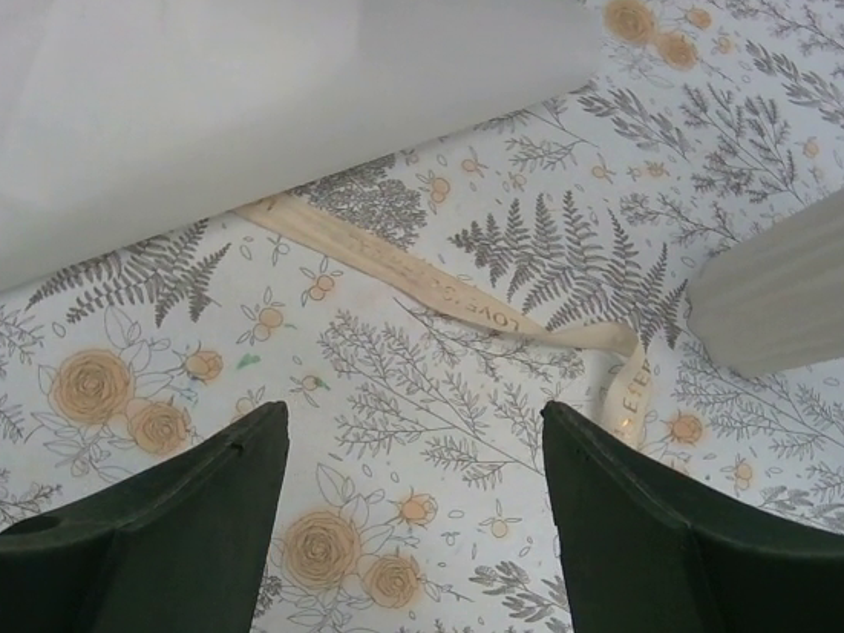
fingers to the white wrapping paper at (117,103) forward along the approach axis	7.3 in
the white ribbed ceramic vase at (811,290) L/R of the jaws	right
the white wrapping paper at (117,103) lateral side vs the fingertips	left
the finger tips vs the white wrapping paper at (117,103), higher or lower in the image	lower
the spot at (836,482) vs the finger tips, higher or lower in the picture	lower
